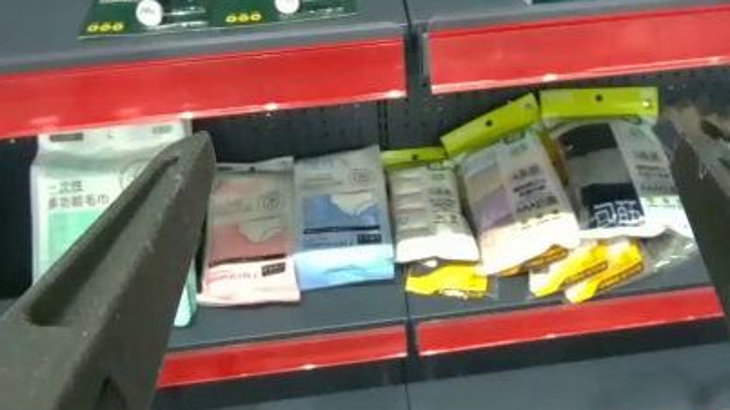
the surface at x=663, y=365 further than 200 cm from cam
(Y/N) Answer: N.
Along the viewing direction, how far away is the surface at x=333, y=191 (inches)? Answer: 30.2 in or so.
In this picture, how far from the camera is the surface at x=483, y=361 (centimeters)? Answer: 101.5 cm.
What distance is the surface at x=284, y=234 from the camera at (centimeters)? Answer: Approximately 74.1 cm.
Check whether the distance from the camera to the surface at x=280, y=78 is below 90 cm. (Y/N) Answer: Y.
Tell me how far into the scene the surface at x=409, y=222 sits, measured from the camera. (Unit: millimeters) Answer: It's about 735 mm away.
